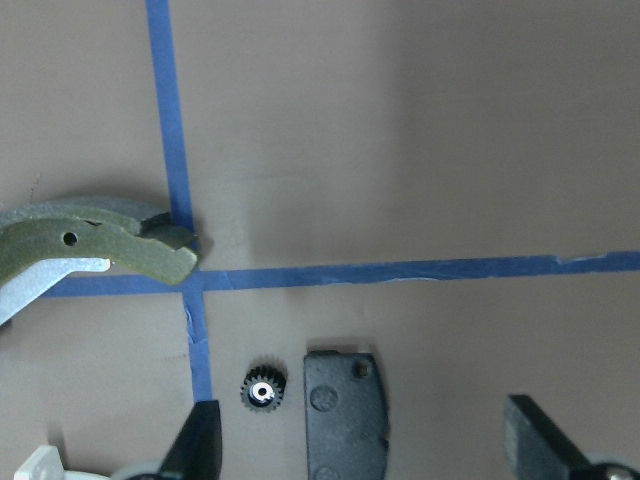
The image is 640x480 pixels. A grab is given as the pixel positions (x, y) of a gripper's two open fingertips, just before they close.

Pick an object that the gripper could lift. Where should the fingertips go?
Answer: [[256, 343], [268, 426]]

